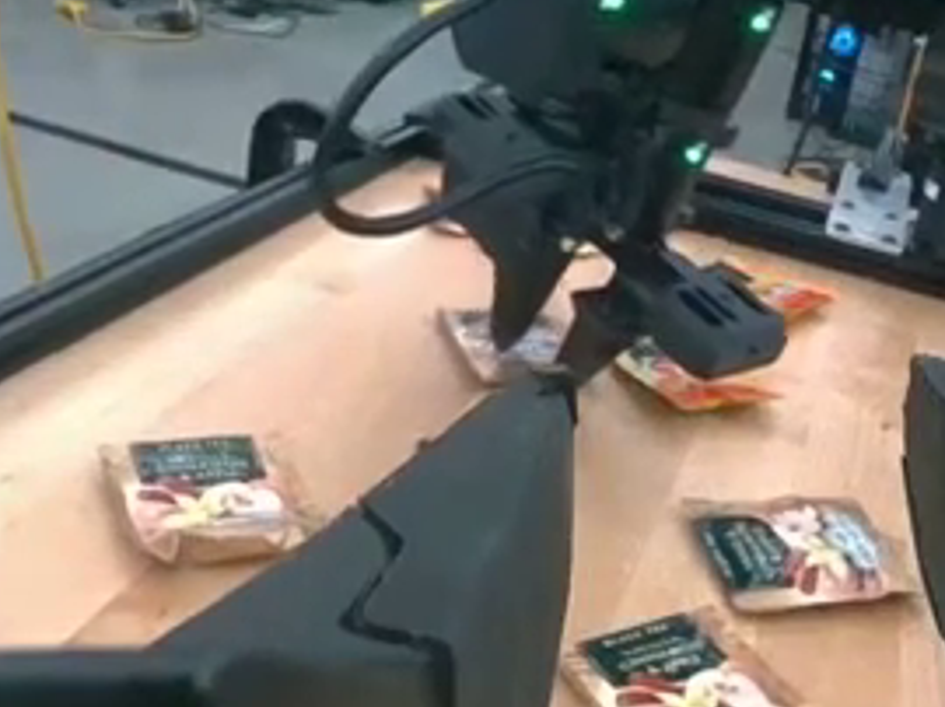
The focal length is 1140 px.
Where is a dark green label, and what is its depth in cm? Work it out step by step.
Position in the image: (215, 460)
Edge pixels: (135, 468), (261, 459)
Size in pixels = √((261 - 135)² + (468 - 459)²) = 126 px
Physical size ≈ 4.2 cm
Distance from the camera = focal length × physical size / size in pixels = 1140 × 4.2 / 126 = 38.0 cm
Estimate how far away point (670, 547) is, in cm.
41.5
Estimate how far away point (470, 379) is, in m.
0.51
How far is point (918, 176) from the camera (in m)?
0.73
